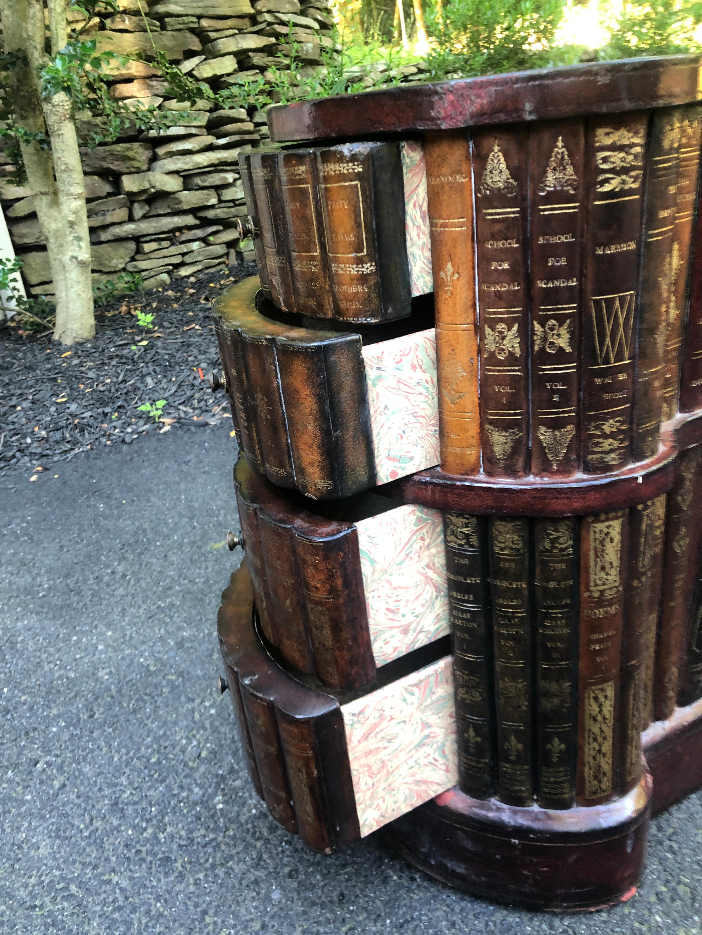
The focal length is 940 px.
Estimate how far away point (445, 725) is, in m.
0.893
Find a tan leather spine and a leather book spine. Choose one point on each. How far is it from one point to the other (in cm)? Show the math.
Tan leather spine: pixel (455, 298), depth ~ 72.1 cm
Leather book spine: pixel (612, 285), depth ~ 69.9 cm
Gap across the image ~ 11.4 cm
Depth gap = 72.1 - 69.9 = 2.2 cm
Straight-line distance = sqrt(gap across the image**2 + depth gap**2) = sqrt(11.4**2 + 2.2**2) = 11.6 cm
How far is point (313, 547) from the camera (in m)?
0.779
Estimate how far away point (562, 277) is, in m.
0.692
